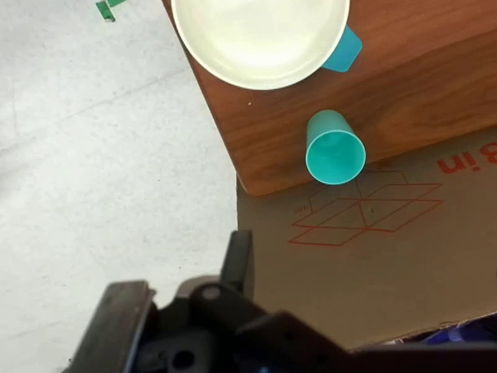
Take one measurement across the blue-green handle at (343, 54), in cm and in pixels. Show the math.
True size: about 3.2 cm
Edge pixels: (334, 70), (356, 34)
Size in pixels = sqrt((356 - 334)^2 + (70 - 34)^2) = 42 px
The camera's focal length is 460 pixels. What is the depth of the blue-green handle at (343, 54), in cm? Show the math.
Distance from the camera = focal length * true size / size in pixels = 460 * 3.2 / 42 = 35.0 cm
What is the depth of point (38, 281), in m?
1.457
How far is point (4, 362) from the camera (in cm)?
164.6
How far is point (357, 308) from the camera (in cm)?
32.9
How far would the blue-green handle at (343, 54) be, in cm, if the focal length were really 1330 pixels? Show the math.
Distance from the camera = focal length * true size / size in pixels = 1330 * 3.2 / 42 = 101.3 cm
